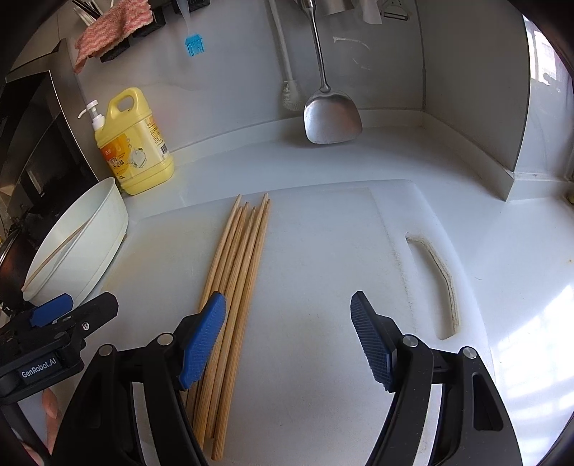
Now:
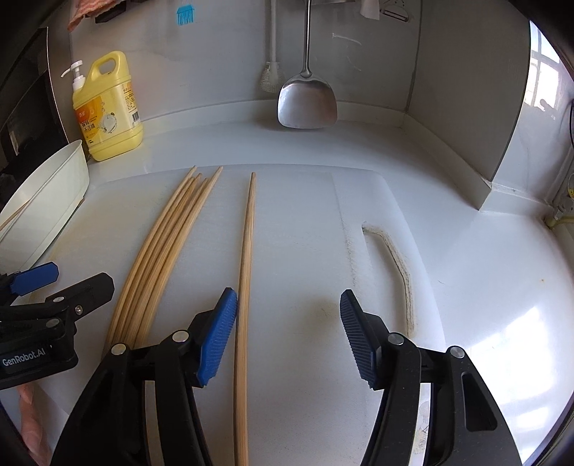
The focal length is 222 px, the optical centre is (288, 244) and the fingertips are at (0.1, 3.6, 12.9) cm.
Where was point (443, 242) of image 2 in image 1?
[476, 238]
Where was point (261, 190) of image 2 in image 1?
[304, 212]
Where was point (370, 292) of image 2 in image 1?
[419, 296]
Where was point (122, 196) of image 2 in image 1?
[170, 230]
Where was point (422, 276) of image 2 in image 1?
[461, 274]
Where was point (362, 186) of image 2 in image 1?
[400, 197]
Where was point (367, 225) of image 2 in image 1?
[410, 235]
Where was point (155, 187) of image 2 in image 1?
[202, 218]
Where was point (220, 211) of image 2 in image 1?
[274, 237]
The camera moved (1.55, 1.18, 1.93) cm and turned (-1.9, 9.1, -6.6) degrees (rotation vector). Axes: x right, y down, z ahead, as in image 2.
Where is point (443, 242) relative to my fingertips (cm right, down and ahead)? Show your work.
Match in image 1: (476, 238)
Lens distortion: too large to triangulate
Estimated depth: about 17.6 cm
Right of the camera: about 15.0 cm
Down from the camera: about -0.2 cm
From the fingertips = (right, down, depth) - fingertips = (15.0, -0.2, 17.6) - (0.1, 3.6, 12.9) = (14.9, -3.8, 4.7) cm
Between the fingers? no
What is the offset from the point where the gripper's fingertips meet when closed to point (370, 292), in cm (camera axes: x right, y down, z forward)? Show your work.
Match in image 1: (419, 296)
Lens distortion: too large to triangulate
Estimated depth: about 13.4 cm
Right of the camera: about 5.3 cm
Down from the camera: about 3.1 cm
From the fingertips = (right, down, depth) - fingertips = (5.3, 3.1, 13.4) - (0.1, 3.6, 12.9) = (5.2, -0.5, 0.5) cm
Between the fingers? no
